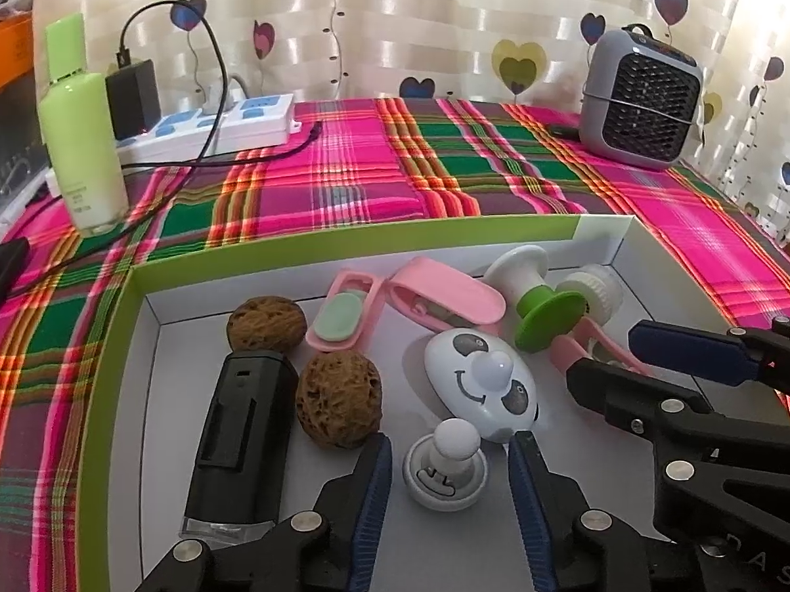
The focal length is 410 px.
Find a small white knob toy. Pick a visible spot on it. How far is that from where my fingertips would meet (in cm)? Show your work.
Where the fingertips would meet: at (448, 446), depth ≈ 13.1 cm
Small white knob toy: at (443, 467), depth ≈ 10.9 cm
Ahead = object depth - fingertip depth = 10.9 - 13.1 = -2.2 cm
Right of the fingertips ≈ -0.1 cm
Down from the fingertips ≈ 0.0 cm
Total distance = √(ahead² + right² + down²) = √((-2.2)² + (-0.1)² + 0.0²) = 2.2 cm
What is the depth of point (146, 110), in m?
0.235
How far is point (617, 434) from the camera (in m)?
0.146
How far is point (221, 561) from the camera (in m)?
0.065
